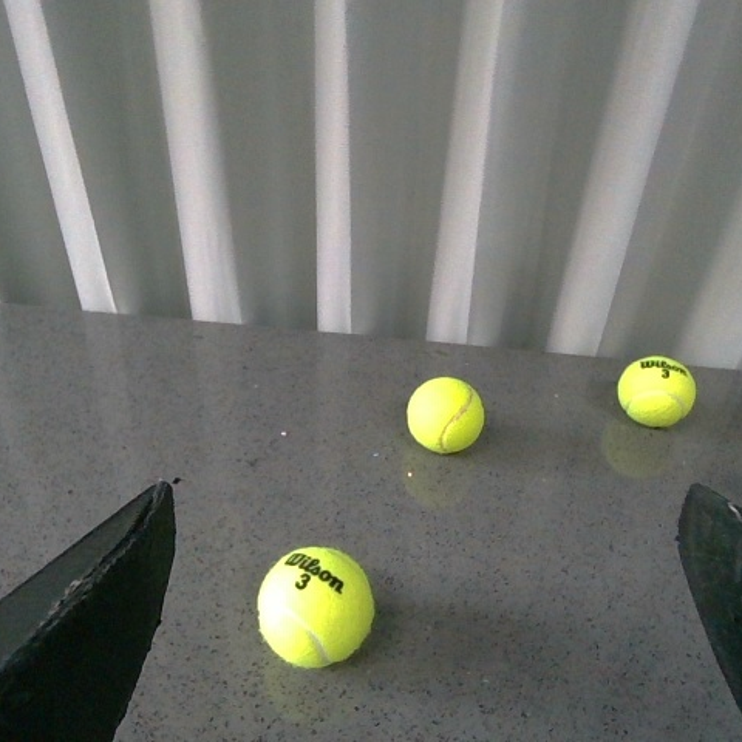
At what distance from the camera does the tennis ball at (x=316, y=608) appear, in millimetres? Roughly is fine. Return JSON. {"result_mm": 339}
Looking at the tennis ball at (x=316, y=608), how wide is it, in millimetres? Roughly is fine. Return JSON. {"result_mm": 68}
